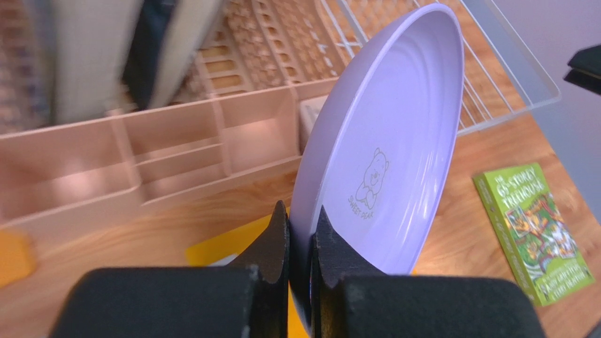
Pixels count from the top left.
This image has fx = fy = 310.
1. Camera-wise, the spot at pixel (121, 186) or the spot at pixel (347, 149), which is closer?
spot at pixel (347, 149)
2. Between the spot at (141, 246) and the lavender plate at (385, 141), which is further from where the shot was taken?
spot at (141, 246)
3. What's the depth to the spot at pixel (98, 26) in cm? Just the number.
17.3
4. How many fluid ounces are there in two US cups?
There are 16 US fluid ounces in two US cups.
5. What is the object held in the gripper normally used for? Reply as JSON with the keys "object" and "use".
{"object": "plate", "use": "serving or holding food"}
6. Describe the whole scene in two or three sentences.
A black gripper holds a plate with a small cartoon animal drawn on it, tilted up over a wooden surface. Behind it are a plastic organizer with compartments and a rack with dishes standing in it. A colourful printed packet lies to the right, and some yellow items are on the table.
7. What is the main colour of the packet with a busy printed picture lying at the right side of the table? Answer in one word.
Green
